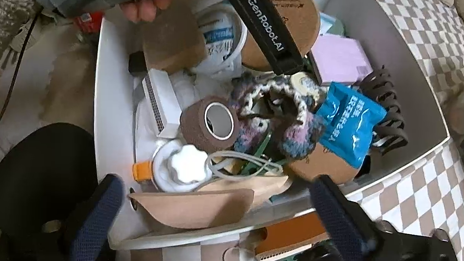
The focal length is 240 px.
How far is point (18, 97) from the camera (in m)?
0.543
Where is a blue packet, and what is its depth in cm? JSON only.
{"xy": [349, 114], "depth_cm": 19.3}
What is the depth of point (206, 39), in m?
0.249
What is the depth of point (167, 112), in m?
0.186
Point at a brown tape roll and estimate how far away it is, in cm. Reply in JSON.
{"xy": [209, 124], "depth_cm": 17.7}
